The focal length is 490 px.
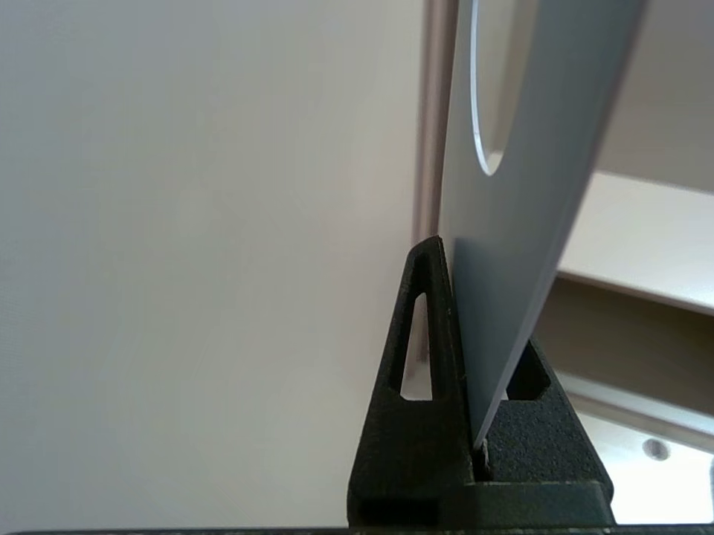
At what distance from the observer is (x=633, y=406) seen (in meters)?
1.060

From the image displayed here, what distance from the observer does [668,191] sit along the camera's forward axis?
3.771 feet

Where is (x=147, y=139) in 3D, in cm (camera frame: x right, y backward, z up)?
(-12.7, -30.9, 7.8)

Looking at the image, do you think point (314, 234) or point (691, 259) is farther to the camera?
point (691, 259)

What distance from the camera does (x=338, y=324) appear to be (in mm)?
684

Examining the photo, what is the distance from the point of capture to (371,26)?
569mm

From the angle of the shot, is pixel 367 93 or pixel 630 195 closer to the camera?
pixel 367 93

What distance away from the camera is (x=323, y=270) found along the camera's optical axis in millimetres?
594

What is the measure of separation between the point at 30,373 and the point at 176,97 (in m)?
0.182

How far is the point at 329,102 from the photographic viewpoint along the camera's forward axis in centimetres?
51.7

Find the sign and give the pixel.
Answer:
(514, 222)

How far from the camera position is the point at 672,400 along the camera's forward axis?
3.499 ft

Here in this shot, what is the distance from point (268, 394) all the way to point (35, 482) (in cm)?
25.8

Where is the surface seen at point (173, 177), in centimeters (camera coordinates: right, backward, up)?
(-12.1, -33.6, 6.0)

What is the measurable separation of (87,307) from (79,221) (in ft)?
0.171

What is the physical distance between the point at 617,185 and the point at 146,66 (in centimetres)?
119.3

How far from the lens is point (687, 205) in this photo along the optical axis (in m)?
1.093

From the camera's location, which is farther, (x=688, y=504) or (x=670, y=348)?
(x=670, y=348)
